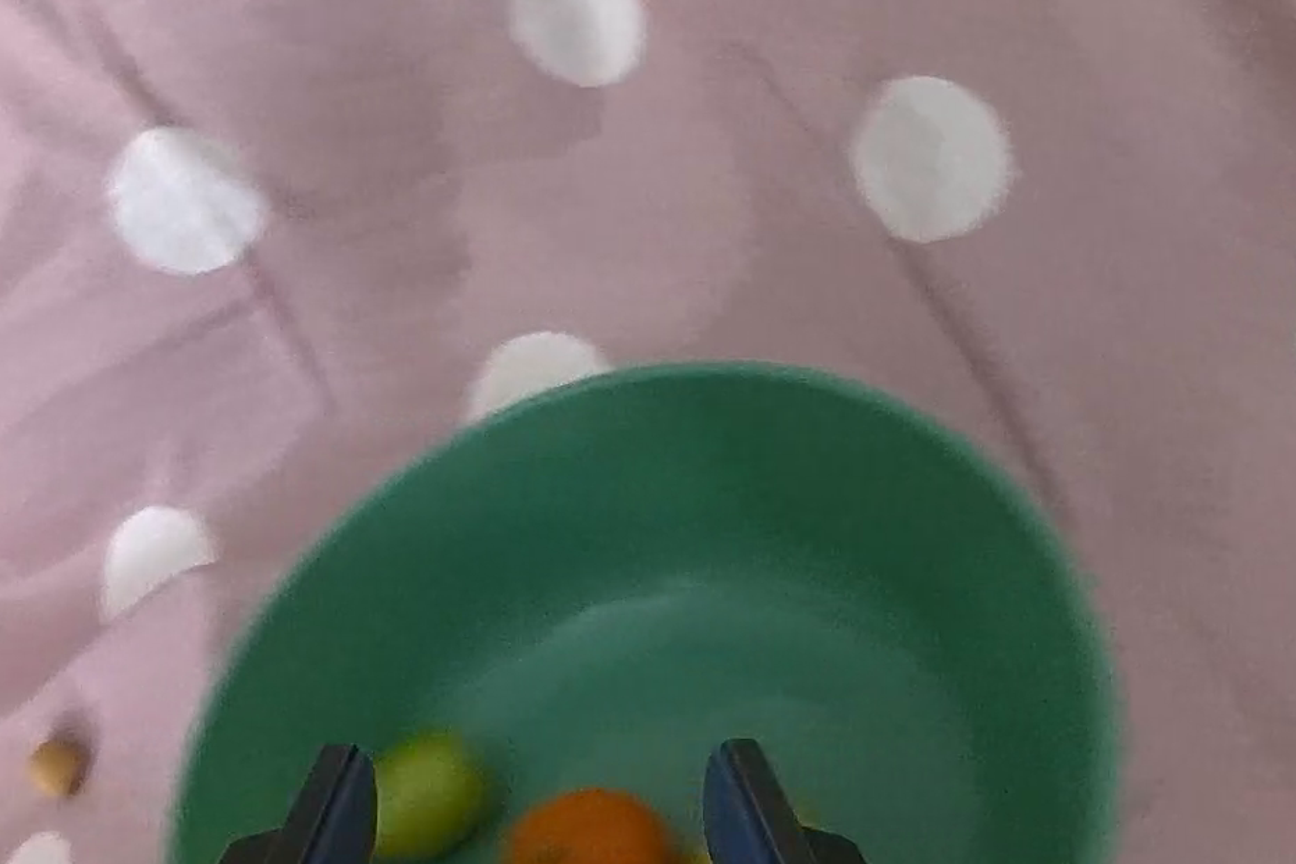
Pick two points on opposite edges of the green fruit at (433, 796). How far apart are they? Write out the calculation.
Actual size ≈ 3.6 cm
Endpoints: (433, 732), (433, 859)
Size in pixels = 859 - 732 = 127 px
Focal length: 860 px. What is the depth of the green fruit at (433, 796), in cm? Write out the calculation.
Depth = focal length · actual size / size in pixels = 860 · 3.6 / 127 = 24.4 cm
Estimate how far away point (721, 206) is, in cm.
34.6
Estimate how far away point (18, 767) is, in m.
0.344
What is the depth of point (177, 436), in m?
0.380
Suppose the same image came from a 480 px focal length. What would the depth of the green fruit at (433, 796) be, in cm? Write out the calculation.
Depth = focal length · actual size / size in pixels = 480 · 3.6 / 127 = 13.6 cm
